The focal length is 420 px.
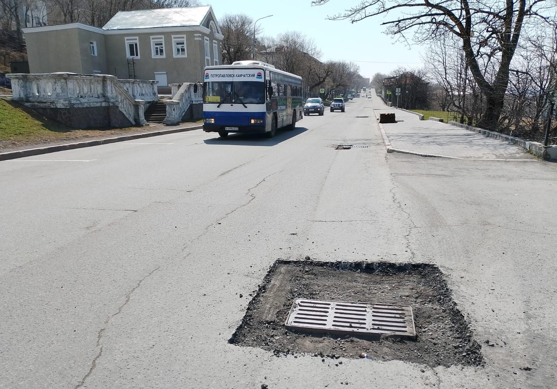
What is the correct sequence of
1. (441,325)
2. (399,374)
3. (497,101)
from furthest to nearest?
(497,101)
(441,325)
(399,374)

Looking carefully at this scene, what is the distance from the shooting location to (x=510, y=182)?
9008 millimetres

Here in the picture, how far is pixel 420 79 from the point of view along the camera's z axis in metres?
69.3

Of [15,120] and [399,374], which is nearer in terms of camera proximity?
[399,374]

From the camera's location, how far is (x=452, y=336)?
10.7 ft

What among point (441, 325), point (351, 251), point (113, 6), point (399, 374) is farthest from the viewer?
point (113, 6)

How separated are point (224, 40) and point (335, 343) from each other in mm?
66049

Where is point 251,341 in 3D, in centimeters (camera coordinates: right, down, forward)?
(-21, 113, 321)

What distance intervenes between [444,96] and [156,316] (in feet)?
98.3

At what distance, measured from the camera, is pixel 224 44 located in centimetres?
6350

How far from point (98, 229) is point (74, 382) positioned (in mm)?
3436

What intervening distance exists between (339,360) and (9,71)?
53932mm

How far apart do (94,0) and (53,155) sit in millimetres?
59517

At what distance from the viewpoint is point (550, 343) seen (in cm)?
313

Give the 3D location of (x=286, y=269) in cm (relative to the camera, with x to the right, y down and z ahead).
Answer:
(9, 80, 451)

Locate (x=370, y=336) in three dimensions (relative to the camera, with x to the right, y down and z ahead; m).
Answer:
(0.72, 1.11, 3.29)

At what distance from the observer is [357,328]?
11.0ft

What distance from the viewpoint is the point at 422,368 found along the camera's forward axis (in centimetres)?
288

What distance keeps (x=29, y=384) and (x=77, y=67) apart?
138ft

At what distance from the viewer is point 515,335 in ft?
10.6

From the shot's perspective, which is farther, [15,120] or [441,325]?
[15,120]

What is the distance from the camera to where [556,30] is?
14.3 meters

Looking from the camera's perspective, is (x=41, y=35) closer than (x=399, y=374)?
No
